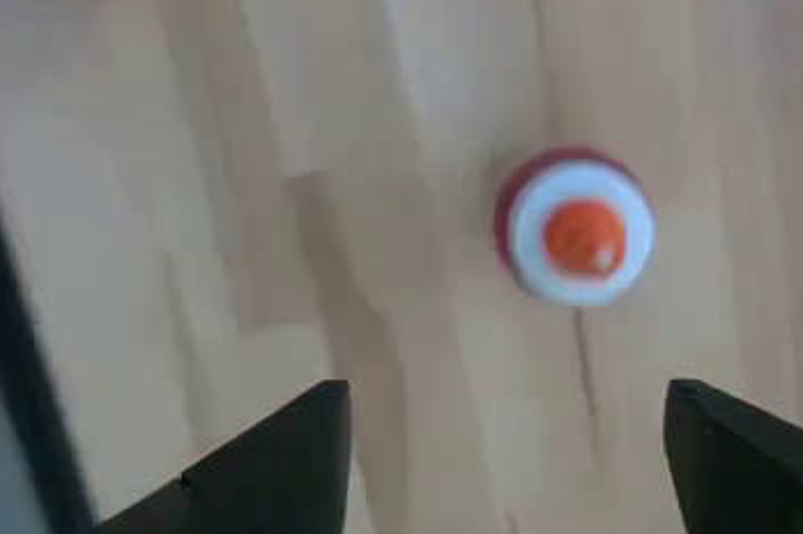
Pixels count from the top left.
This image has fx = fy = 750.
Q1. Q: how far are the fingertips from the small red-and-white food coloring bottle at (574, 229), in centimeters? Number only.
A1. 4.4

